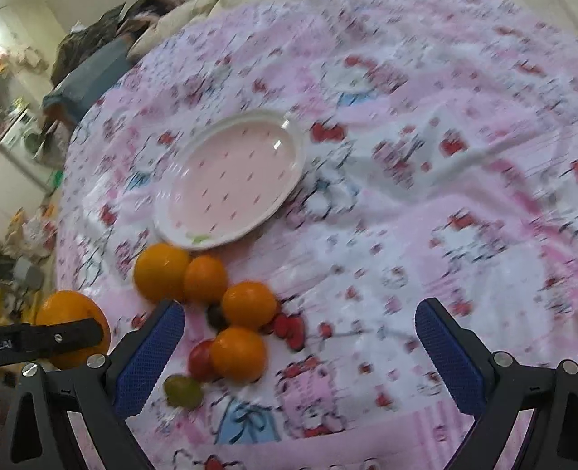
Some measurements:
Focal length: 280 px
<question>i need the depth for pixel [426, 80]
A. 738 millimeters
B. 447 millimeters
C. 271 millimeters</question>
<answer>C.</answer>
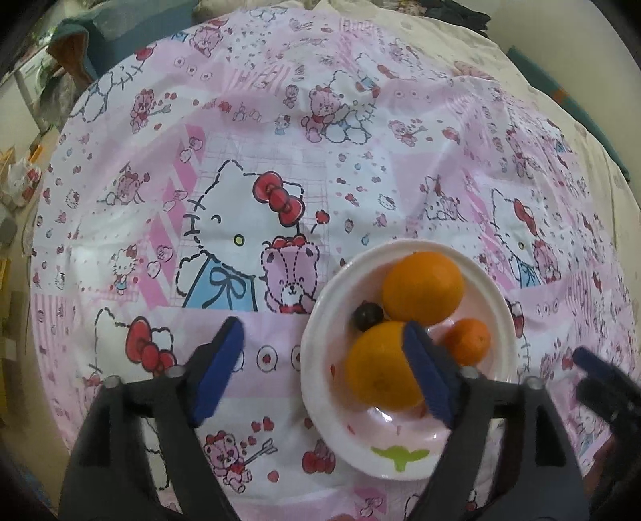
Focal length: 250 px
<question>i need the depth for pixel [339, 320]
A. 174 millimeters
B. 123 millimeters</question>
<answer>A.</answer>
